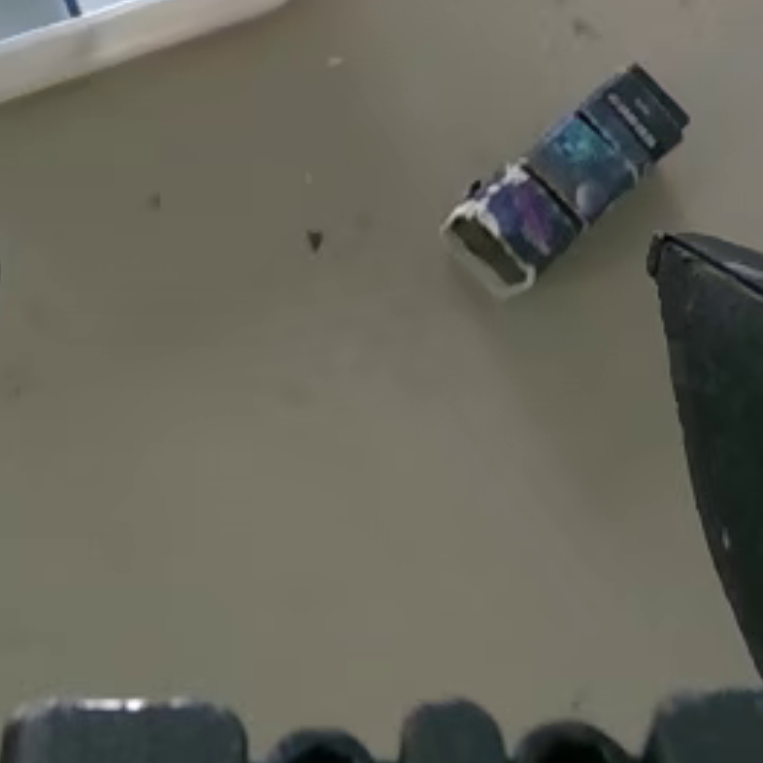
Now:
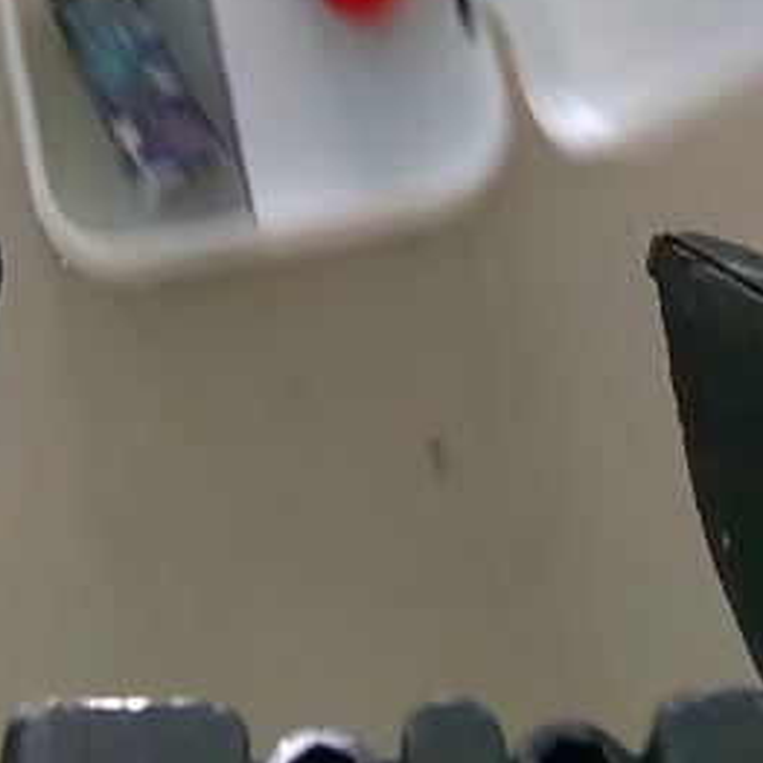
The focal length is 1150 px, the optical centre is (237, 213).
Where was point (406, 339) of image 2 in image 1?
[253, 130]
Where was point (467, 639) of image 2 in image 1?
[366, 412]
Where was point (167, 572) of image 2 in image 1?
[43, 400]
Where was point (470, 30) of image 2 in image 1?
out of view
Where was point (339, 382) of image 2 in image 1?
[192, 182]
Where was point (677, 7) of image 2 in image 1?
out of view
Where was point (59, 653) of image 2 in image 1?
out of view
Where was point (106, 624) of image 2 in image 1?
out of view
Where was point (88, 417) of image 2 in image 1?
out of view
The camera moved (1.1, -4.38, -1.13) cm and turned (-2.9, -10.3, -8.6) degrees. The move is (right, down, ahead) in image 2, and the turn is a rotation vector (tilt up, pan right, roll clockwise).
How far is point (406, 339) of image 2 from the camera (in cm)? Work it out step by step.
Same point in image 1: (253, 130)
Lens distortion: small
Corrected for the turn = (253, 130) rotated by (2.9, 10.3, 8.6) degrees = (480, 88)
Parallax in y = 88 - 339 = -251 px
Pixels from centre = 88 - 213 = -125 px
Depth = (focal length × move down - pixels from centre × move ahead) / parallax = (1150 × (-4.38) - (-125) × (-1.13)) / (-251) = (-5037 - 141.25) / (-251) = -5178.25 / (-251) = 20.6 cm
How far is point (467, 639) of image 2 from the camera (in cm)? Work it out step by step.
Same point in image 1: (366, 412)
Lens distortion: small
Corrected for the turn = (366, 412) rotated by (2.9, 10.3, 8.6) degrees = (551, 392)
Parallax in y = 392 - 639 = -247 px
Pixels from centre = 392 - 213 = 179 px
Depth = (focal length × move down - pixels from centre × move ahead) / parallax = (1150 × (-4.38) - 179 × (-1.13)) / (-247) = (-5037 - (-202.27)) / (-247) = -4834.73 / (-247) = 19.6 cm
